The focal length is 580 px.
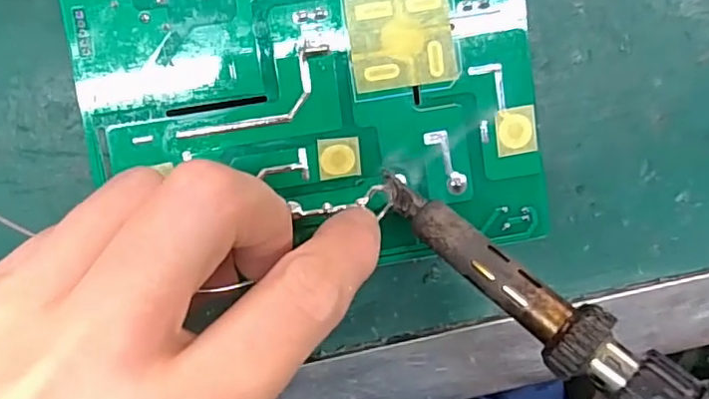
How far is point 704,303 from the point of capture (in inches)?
8.42

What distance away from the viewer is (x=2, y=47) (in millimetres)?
168

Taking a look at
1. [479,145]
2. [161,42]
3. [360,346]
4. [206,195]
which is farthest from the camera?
[360,346]

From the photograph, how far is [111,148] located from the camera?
6.19 inches

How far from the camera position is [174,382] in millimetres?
101

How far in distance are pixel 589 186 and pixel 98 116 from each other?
6.29 inches

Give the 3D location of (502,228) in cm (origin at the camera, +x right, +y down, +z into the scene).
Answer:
(4.3, 0.9, 18.2)

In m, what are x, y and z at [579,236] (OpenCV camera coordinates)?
(0.075, 0.012, 0.208)

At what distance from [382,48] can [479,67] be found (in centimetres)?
2.9

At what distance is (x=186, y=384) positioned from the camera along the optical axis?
102mm

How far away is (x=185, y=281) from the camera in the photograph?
0.105 meters

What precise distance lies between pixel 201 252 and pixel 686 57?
18.1 centimetres

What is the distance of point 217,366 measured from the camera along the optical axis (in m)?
0.105

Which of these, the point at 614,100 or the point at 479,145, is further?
the point at 614,100

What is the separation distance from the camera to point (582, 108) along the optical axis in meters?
0.203

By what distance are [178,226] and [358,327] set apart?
109 mm

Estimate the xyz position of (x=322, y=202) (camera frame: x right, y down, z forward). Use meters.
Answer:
(-0.010, 0.001, 0.172)

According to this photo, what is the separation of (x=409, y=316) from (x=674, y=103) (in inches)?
4.49

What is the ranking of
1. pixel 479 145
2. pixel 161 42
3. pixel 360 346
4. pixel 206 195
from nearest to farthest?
pixel 206 195, pixel 161 42, pixel 479 145, pixel 360 346

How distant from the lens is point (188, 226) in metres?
0.104

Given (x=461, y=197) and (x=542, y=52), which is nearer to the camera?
(x=461, y=197)

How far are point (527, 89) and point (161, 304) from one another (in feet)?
0.405

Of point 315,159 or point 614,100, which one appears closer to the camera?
point 315,159
